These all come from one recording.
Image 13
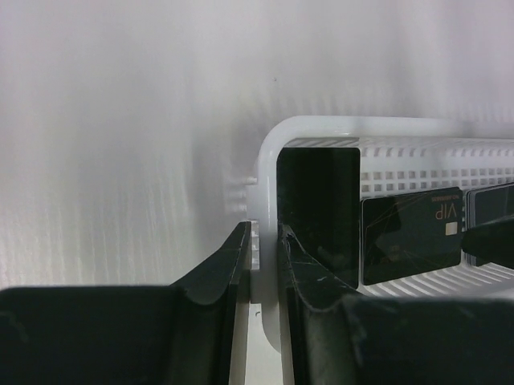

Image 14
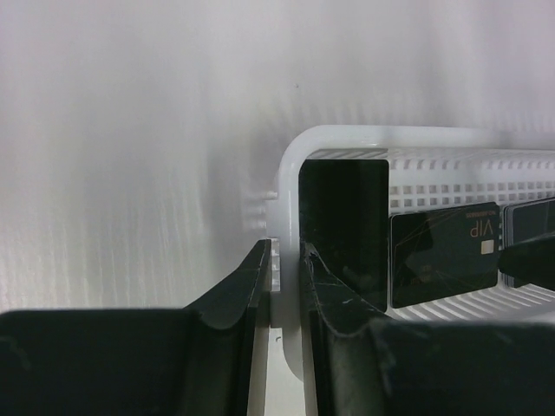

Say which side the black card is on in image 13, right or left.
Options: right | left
right
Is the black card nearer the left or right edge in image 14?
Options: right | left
right
